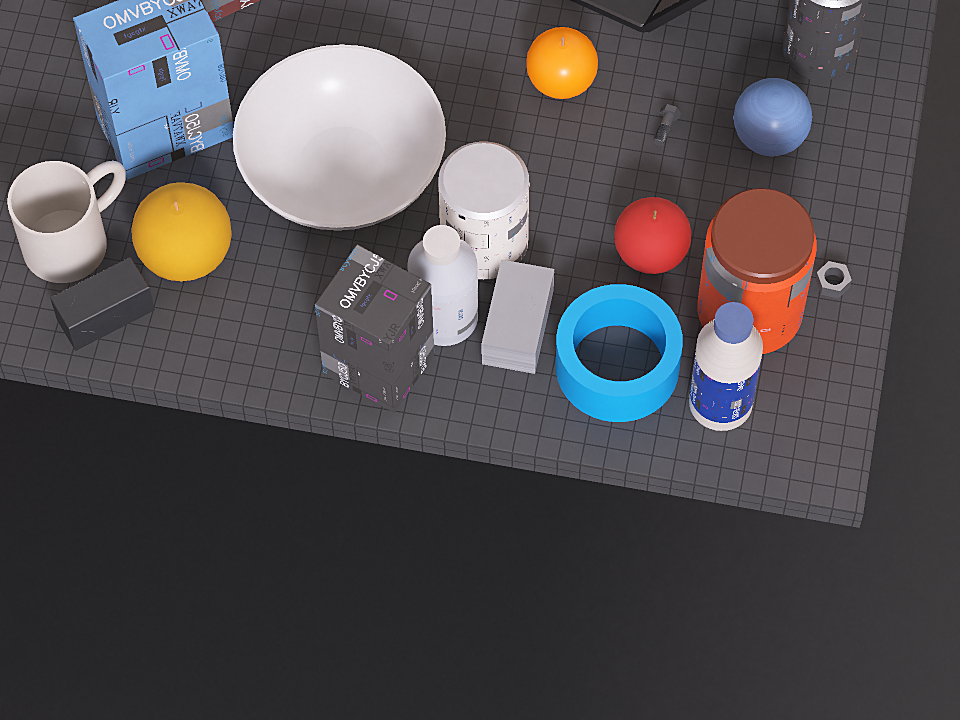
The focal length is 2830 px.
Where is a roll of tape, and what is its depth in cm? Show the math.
Position in the image: (627, 313)
Edge pixels: (619, 284), (619, 421)
Apparent span = 421 - 284 = 137 px
True span ≈ 11.3 cm
Depth = focal length · true span / apparent span = 2830 · 11.3 / 137 = 233.4 cm
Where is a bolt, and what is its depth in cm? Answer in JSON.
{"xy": [666, 123], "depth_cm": 243.9}
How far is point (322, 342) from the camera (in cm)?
229.1
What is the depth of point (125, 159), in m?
2.403
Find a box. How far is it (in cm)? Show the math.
Position in the image: (102, 303)
Edge pixels: (60, 325), (145, 281)
Apparent span = √((145 - 60)² + (325 - 281)²) = 96 px
True span ≈ 7.9 cm
Depth = focal length · true span / apparent span = 2830 · 7.9 / 96 = 232.9 cm
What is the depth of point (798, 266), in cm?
223.7
